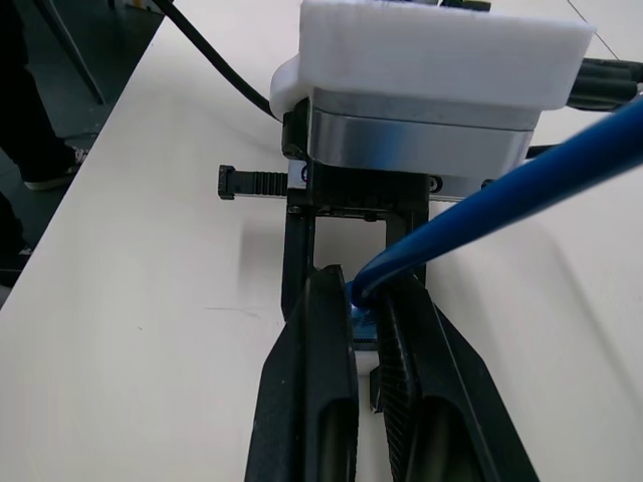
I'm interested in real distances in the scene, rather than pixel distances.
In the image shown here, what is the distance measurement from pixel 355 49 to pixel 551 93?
39 millimetres

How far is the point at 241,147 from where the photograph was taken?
0.215m

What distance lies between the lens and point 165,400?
0.136m

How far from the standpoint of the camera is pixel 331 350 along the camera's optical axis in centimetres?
6.6

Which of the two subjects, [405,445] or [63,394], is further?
[63,394]

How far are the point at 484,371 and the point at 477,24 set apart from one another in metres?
0.057

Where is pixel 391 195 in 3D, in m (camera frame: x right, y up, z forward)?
(0.024, 0.015, 0.125)

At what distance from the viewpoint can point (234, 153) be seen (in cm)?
21.1

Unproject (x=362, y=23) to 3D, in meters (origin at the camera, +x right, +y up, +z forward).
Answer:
(0.008, 0.036, 0.065)

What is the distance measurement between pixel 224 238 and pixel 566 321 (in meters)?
0.161

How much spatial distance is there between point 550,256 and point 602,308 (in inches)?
1.30

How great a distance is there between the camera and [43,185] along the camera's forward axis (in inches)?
42.52

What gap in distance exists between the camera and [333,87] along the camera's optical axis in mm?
76

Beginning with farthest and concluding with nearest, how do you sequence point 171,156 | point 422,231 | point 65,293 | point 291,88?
point 171,156, point 65,293, point 291,88, point 422,231

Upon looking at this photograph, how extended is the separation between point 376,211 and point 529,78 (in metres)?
0.063

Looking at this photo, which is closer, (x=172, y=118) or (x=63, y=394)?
(x=63, y=394)

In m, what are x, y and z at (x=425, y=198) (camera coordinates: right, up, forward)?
(0.035, 0.014, 0.127)

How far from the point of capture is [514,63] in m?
0.072

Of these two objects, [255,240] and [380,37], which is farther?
[255,240]

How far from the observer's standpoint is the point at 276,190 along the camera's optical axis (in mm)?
153

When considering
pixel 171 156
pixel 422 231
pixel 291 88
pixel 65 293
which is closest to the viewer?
pixel 422 231

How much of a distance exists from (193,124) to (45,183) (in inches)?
43.21

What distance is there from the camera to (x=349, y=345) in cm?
6.7
